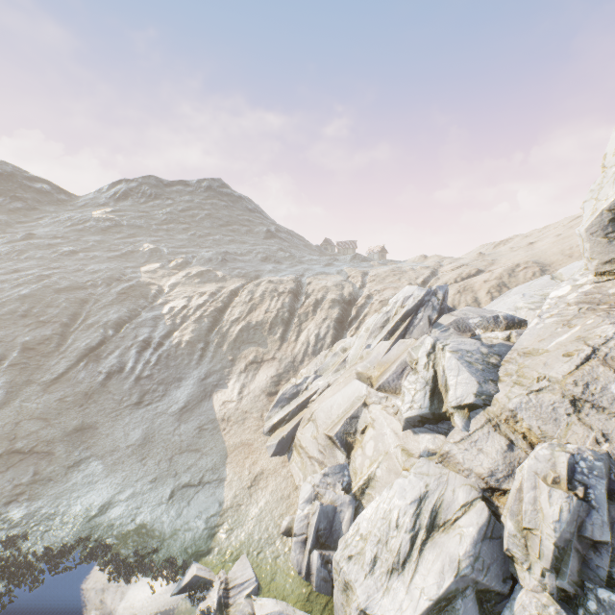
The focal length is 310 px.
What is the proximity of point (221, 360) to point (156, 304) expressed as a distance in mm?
16062

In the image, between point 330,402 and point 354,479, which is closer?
point 354,479

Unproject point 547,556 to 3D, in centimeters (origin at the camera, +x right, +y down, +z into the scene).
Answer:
(669, 696, 858)

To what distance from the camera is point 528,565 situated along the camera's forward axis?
29.5 feet

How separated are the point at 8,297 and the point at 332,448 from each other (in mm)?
44899

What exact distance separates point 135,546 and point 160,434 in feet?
29.1

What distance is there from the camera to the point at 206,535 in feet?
52.3

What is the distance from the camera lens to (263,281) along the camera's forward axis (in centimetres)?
4788

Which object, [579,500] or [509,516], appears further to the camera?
[509,516]

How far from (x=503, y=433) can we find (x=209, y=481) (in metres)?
16.9

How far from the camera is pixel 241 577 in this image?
44.6 ft

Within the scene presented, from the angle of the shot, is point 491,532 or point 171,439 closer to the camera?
point 491,532

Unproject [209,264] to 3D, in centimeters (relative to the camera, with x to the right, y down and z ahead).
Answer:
(-1875, -814, 5853)

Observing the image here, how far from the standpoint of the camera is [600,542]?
844 centimetres

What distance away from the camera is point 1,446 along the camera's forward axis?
21.6 m

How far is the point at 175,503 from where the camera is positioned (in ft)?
59.5

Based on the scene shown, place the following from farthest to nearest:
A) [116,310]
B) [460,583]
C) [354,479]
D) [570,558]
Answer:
1. [116,310]
2. [354,479]
3. [460,583]
4. [570,558]

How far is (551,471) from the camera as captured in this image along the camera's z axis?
9461mm

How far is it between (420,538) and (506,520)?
2940 mm

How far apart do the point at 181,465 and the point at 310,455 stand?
30.0 feet

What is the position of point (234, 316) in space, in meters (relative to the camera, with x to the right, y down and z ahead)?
(-9.16, 1.15, 38.84)

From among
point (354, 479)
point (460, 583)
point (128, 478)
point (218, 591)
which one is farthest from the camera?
point (128, 478)

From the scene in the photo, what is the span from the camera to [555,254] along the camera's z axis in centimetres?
3709
